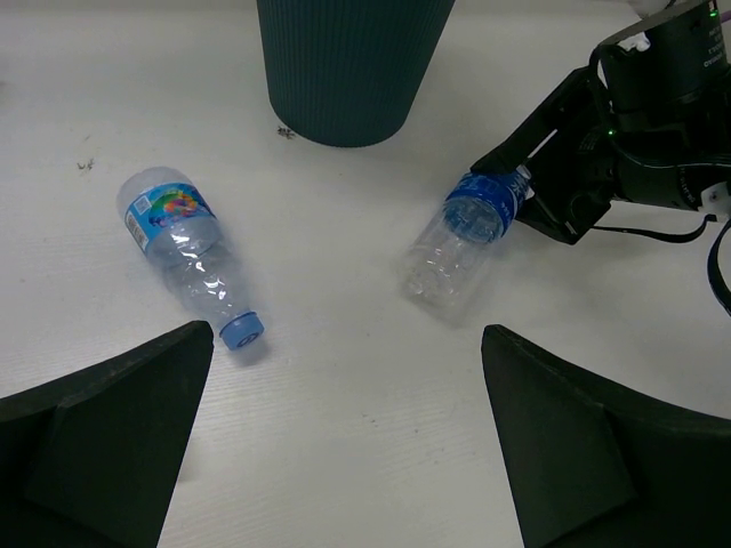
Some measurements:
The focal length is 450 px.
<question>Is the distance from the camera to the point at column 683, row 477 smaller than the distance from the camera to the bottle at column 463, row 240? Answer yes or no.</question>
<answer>yes</answer>
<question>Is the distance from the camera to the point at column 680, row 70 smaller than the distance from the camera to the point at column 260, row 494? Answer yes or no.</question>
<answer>yes</answer>
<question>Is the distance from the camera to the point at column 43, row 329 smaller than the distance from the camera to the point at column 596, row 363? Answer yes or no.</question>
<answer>yes</answer>
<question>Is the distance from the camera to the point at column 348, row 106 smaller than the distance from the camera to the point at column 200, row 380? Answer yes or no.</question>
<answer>no</answer>
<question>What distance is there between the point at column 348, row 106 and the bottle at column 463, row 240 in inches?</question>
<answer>6.8 in</answer>
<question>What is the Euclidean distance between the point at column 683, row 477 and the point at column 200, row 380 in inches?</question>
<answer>5.0 in</answer>
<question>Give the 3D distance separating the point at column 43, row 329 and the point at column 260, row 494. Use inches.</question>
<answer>8.5 in</answer>
